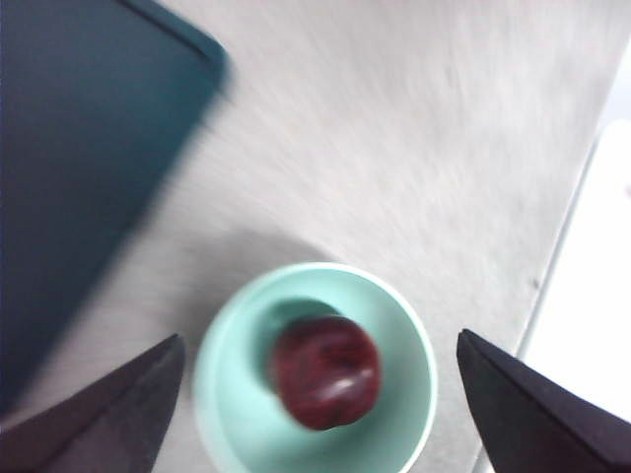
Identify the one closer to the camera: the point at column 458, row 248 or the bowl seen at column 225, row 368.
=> The bowl seen at column 225, row 368
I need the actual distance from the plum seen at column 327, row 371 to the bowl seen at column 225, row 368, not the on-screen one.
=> 58 millimeters
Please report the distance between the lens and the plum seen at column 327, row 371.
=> 225 millimeters
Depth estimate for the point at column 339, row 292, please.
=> 269 millimeters
